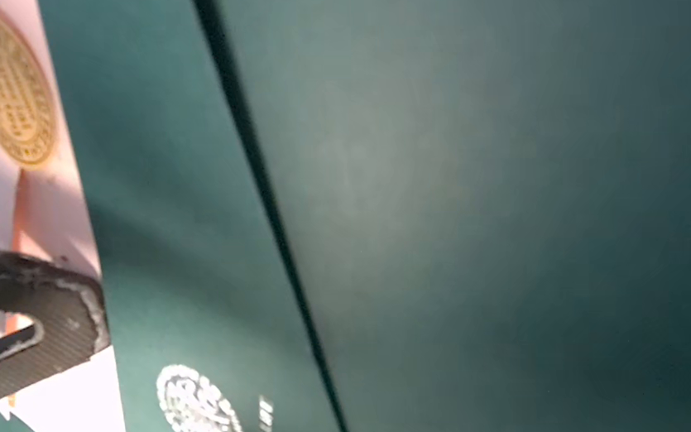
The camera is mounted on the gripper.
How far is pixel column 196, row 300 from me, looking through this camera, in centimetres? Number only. 8
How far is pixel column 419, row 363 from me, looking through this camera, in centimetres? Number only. 7
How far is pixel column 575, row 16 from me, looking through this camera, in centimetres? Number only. 5
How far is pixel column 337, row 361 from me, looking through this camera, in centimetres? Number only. 7
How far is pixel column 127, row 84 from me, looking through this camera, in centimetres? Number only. 7
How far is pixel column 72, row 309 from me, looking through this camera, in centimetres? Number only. 10
